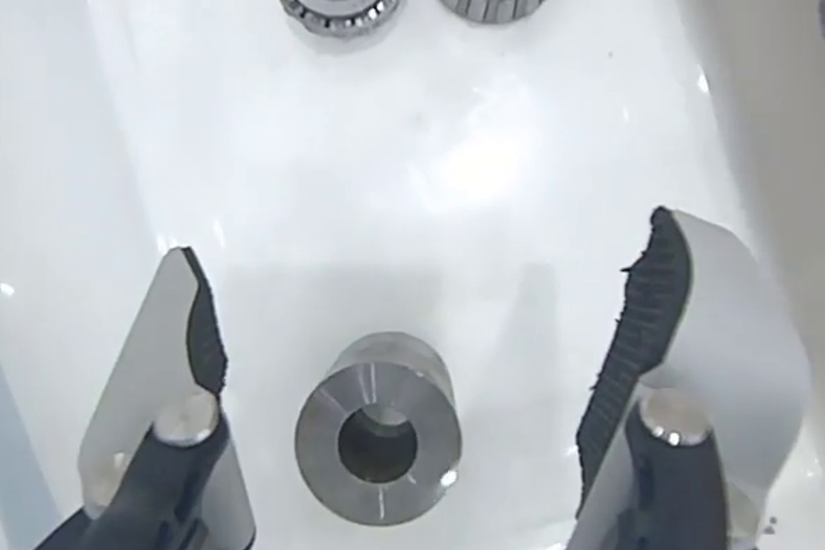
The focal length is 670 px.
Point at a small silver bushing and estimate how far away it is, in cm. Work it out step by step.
Pixel: (377, 433)
Endpoints: (295, 447), (455, 415)
Apparent size = √((455 - 295)² + (447 - 415)²) = 163 px
True size ≈ 3.6 cm
Depth = focal length · true size / apparent size = 670 · 3.6 / 163 = 14.8 cm
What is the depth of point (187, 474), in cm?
8.2
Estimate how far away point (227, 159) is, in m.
0.20
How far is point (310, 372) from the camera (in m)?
0.20
